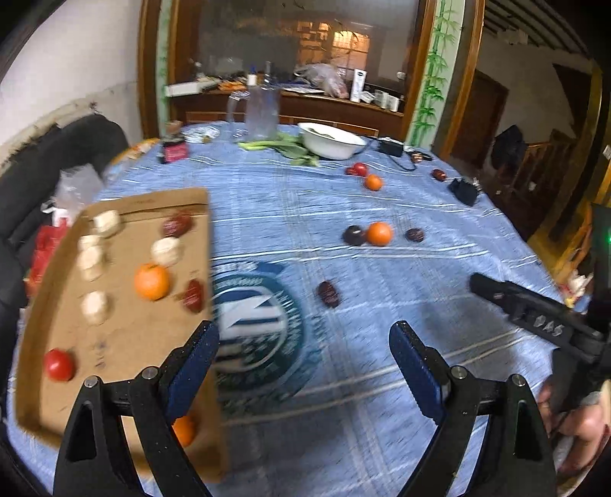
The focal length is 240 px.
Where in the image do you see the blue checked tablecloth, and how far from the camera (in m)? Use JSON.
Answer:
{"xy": [382, 153], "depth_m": 0.579}

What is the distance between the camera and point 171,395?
60 mm

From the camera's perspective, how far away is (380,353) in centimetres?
18.7

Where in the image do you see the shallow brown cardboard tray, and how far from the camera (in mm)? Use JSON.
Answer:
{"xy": [126, 333], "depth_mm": 157}

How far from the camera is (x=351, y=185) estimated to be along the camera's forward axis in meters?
0.405

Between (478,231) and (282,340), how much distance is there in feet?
1.403

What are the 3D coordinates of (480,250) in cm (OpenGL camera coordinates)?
(27.6, 1.1, -29.4)

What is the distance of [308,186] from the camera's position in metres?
0.378

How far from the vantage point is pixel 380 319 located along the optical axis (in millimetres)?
213

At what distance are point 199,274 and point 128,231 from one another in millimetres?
138

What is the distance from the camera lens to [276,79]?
3.107 ft

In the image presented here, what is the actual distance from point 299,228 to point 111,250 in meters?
0.248

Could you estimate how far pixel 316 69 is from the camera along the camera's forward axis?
824mm

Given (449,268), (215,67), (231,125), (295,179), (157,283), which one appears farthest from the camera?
(215,67)

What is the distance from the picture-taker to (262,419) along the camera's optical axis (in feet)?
0.456

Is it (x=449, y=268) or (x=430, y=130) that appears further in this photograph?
(x=430, y=130)

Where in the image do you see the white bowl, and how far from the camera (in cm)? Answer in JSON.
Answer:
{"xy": [330, 140], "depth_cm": 42.4}

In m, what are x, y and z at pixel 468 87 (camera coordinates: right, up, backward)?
(0.773, 0.799, -0.678)

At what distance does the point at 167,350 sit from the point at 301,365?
0.113 m

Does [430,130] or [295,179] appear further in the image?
[430,130]
